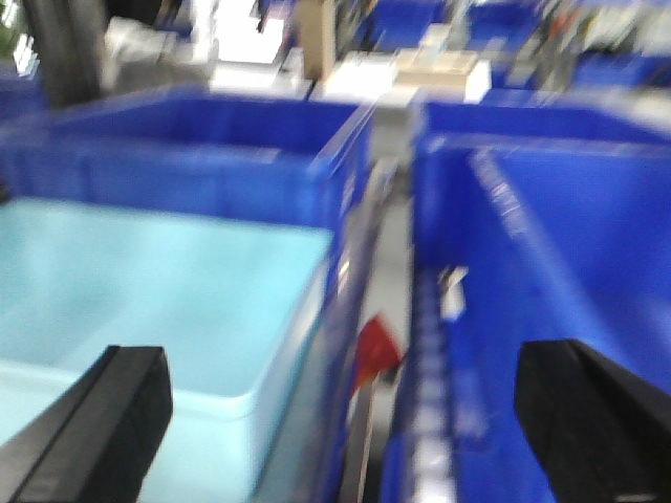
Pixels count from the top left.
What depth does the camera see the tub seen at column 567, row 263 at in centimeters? 62.6
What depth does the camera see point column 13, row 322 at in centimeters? 50.5
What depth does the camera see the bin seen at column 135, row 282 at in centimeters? 53.1
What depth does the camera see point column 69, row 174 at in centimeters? 52.4
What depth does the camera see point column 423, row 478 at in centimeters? 38.0
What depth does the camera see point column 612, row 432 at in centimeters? 8.9
